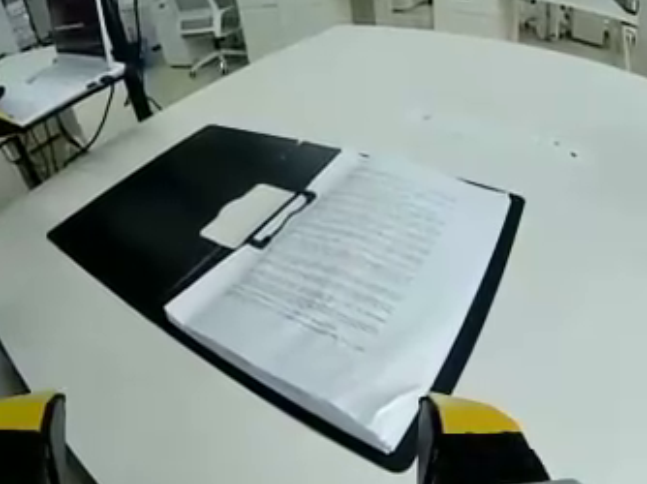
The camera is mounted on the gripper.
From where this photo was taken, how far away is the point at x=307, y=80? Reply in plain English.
Seen from the camera, the point at x=307, y=80 lies at a depth of 75.5 centimetres.
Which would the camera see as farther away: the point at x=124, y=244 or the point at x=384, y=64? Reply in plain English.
Given the point at x=124, y=244 and the point at x=384, y=64, the farther one from the lens is the point at x=384, y=64.
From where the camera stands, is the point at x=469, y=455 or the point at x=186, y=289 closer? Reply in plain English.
Between the point at x=469, y=455 and the point at x=186, y=289, the one that comes first in depth is the point at x=469, y=455.
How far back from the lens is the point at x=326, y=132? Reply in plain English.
The point at x=326, y=132 appears at a camera distance of 56.9 centimetres.
